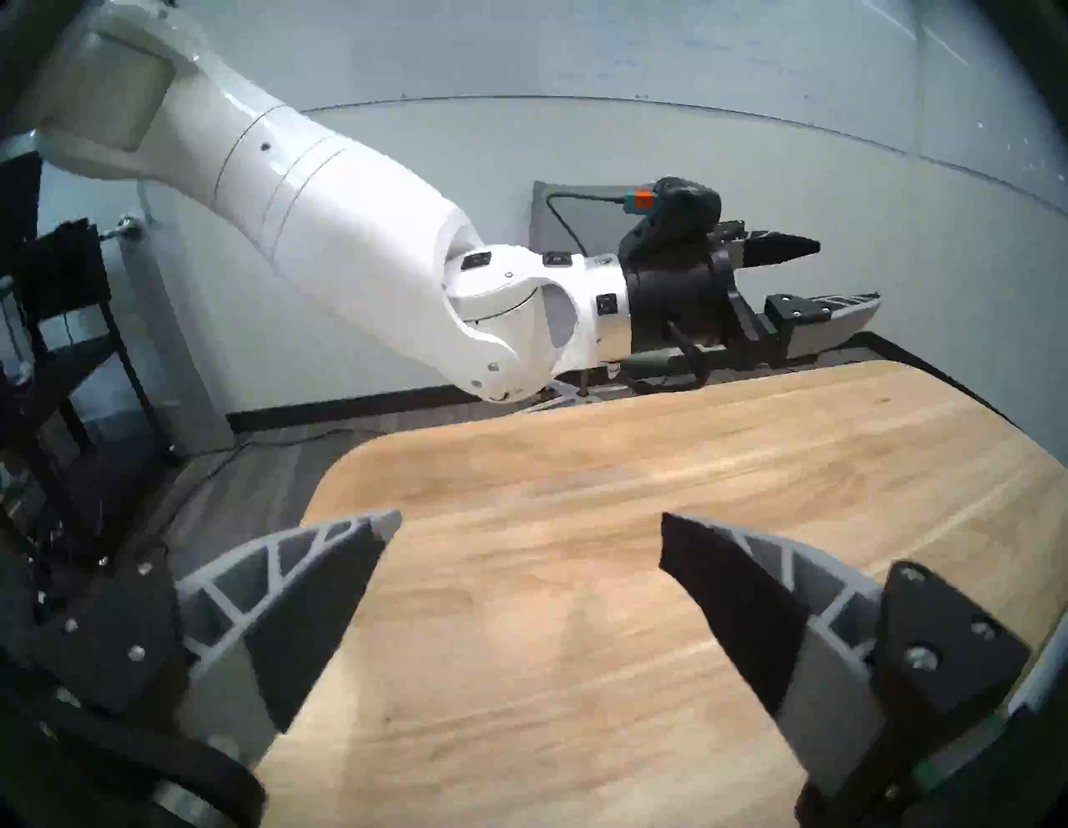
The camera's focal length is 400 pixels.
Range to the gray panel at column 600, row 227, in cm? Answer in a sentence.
The range from the camera to the gray panel at column 600, row 227 is 138.4 cm.
